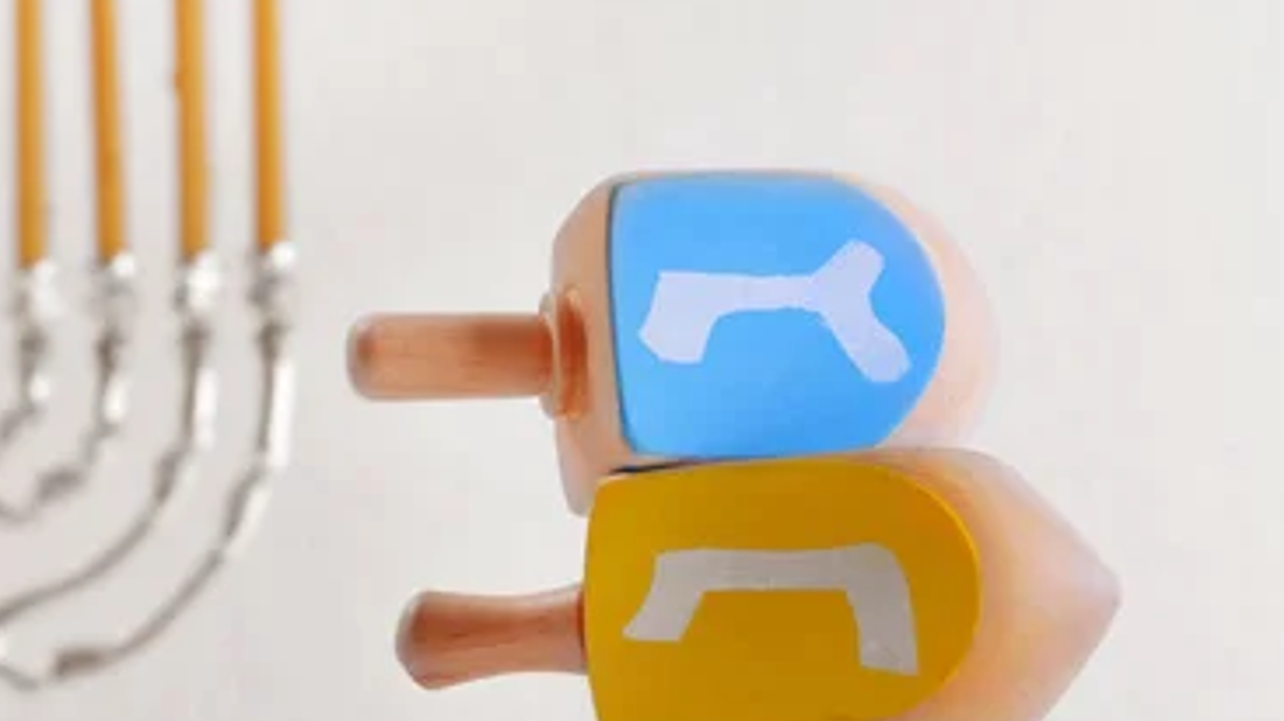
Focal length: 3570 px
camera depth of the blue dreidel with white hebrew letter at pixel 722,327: 0.42 metres
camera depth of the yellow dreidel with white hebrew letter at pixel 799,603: 0.41 metres
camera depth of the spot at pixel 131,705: 0.95 metres
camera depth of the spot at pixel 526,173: 0.96 metres
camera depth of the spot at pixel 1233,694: 0.91 metres
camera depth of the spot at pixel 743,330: 0.42 metres
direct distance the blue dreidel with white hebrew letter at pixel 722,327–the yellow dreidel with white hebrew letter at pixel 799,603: 0.03 metres
